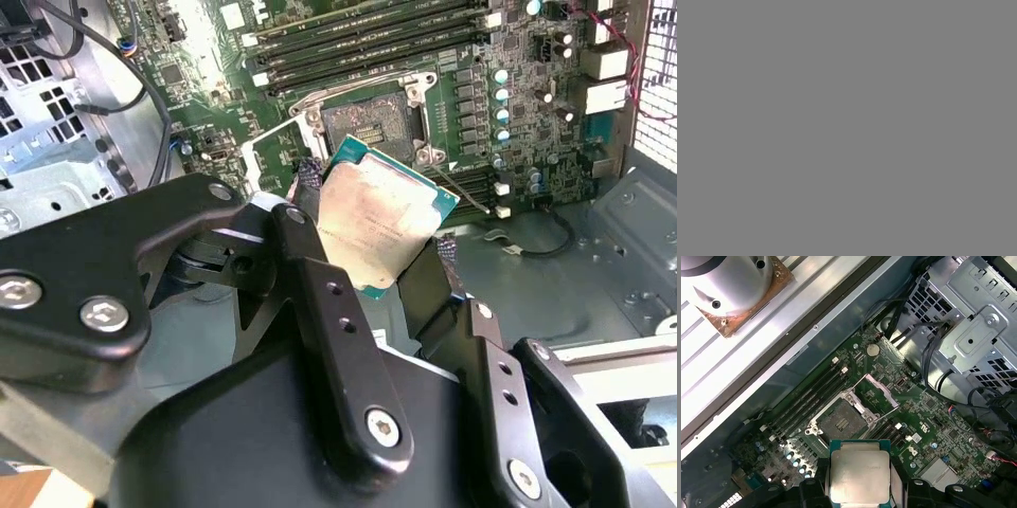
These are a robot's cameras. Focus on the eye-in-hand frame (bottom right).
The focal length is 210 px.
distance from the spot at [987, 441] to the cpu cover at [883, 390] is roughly 17.7 centimeters
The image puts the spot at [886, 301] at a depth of 32.9 centimeters.
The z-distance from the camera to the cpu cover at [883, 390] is 31.9 centimeters.
